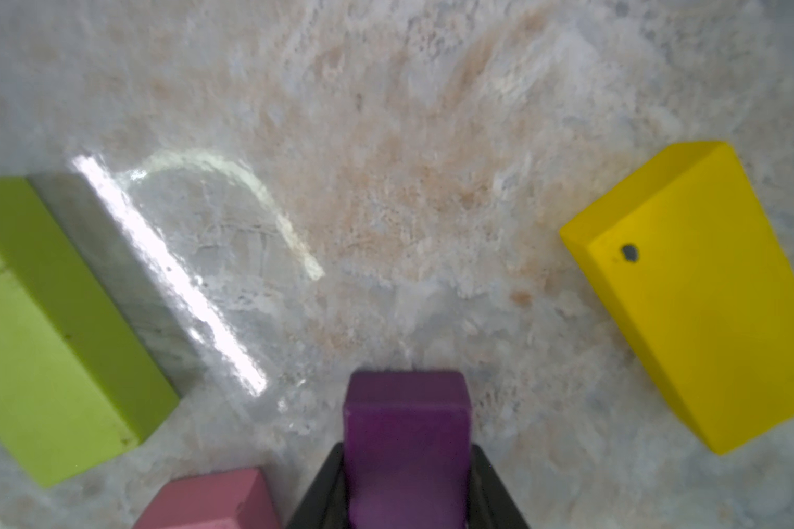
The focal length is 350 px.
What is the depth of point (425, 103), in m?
0.076
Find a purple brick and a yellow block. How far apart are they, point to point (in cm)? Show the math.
Purple brick: at (407, 412), depth ~ 7.8 cm
Yellow block: at (706, 303), depth ~ 7.3 cm
Offset in the image plane ~ 6.7 cm
Depth offset = 7.8 - 7.3 = 0.5 cm
Total distance = sqrt(offset in the image plane**2 + depth offset**2) = sqrt(6.7**2 + 0.5**2) = 6.7 cm
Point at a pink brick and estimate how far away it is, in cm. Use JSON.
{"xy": [206, 527], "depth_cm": 8.6}
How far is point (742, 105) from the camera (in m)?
0.077
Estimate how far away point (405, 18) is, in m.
0.072
